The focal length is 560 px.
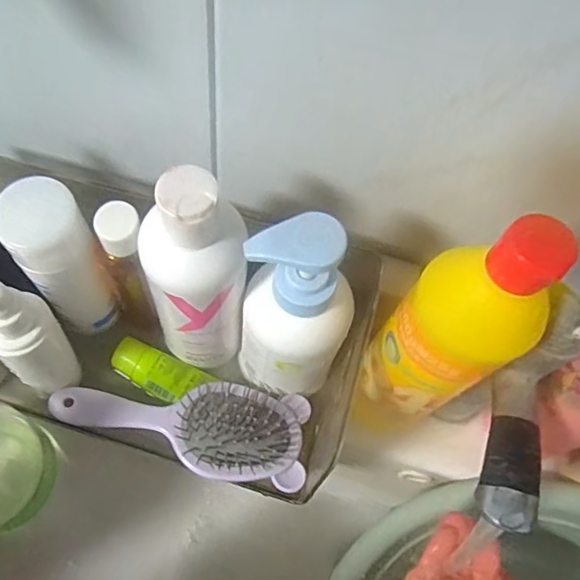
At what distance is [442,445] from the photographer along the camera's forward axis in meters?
0.438

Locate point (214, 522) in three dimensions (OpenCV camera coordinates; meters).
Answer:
(-0.074, 0.216, 0.502)

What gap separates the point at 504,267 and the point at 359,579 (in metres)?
0.282

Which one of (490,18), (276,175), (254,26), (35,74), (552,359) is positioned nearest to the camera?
(490,18)

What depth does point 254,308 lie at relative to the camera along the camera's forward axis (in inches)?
13.30

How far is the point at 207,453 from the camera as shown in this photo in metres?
0.373

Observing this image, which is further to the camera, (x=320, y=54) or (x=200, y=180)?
(x=320, y=54)

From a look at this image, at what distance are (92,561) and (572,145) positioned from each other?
437 mm

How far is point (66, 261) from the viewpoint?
0.325 m

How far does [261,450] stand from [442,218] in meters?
0.193

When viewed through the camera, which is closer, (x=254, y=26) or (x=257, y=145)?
(x=254, y=26)

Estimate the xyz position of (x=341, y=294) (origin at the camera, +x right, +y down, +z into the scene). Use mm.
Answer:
(26, 4, 334)

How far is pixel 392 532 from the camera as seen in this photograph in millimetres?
426

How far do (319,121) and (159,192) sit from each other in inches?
4.45

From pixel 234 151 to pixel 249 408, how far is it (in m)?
0.171

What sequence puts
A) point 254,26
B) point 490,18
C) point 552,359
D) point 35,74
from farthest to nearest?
1. point 35,74
2. point 552,359
3. point 254,26
4. point 490,18

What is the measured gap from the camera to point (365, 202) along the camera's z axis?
37.5 centimetres

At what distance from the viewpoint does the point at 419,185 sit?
1.157ft

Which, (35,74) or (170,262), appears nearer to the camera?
(170,262)

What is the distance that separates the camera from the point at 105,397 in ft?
1.276

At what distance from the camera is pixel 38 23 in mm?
412

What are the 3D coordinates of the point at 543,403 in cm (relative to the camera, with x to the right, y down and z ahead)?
(15.2, 7.2, 37.5)
